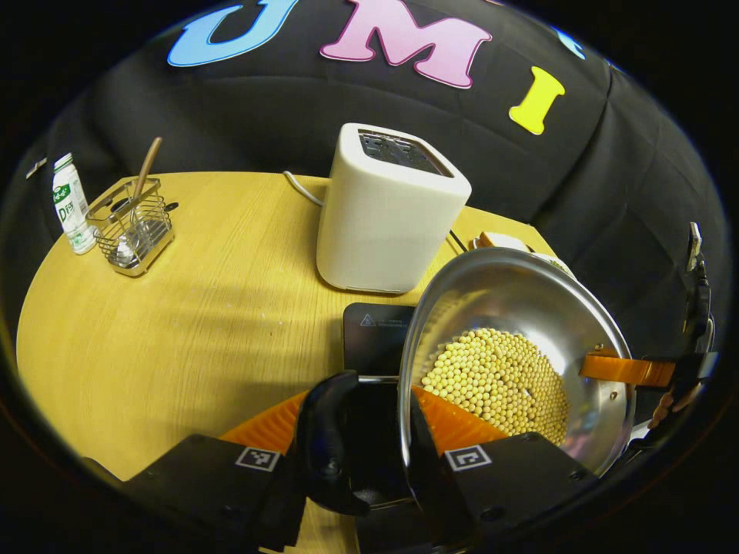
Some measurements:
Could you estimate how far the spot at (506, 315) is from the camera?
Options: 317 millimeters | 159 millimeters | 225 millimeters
225 millimeters
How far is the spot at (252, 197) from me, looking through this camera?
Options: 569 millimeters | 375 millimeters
375 millimeters
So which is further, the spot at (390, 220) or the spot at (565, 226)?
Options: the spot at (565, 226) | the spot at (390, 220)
the spot at (565, 226)
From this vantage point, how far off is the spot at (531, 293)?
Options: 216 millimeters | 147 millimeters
216 millimeters
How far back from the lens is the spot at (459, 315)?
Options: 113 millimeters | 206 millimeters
206 millimeters
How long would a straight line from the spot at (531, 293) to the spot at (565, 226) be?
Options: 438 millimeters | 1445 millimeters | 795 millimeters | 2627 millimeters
795 millimeters
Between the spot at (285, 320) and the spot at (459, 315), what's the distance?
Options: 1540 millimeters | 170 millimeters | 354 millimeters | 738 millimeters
170 millimeters
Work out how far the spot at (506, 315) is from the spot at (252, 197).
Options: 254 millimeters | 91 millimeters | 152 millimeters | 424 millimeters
424 millimeters
